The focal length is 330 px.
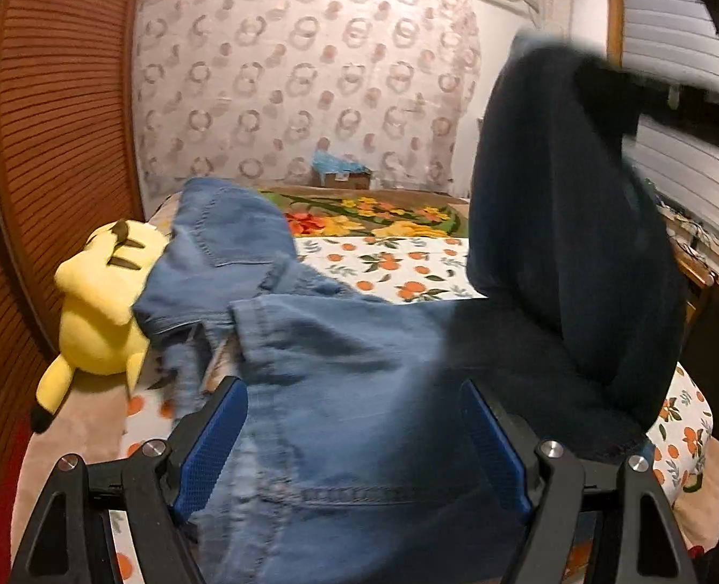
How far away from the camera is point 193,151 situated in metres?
1.759

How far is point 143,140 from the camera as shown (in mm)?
1636

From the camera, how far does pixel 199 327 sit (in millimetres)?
221

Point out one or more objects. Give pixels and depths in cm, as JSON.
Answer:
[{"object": "pants", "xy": [361, 394], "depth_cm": 21.3}, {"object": "bed", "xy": [404, 270], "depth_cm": 42.5}]

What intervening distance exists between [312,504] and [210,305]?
168mm

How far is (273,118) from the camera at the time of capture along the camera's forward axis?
1.767 meters

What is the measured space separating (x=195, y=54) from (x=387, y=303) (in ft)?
6.780

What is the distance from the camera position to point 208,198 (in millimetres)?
365

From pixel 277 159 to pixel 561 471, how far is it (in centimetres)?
210.7

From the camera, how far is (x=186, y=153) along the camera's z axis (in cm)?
175.2

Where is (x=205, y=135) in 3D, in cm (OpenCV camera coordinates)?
(-93.3, -95.9, 172.1)

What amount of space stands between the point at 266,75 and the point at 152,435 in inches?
79.27

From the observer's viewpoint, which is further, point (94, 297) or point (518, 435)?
point (94, 297)

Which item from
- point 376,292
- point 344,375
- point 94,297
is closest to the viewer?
point 344,375

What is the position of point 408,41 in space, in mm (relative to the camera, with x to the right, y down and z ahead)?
(309, -1554, 1631)

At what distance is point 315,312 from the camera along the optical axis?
0.781 feet

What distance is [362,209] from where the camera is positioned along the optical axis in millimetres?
1340

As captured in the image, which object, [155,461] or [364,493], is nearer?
[155,461]
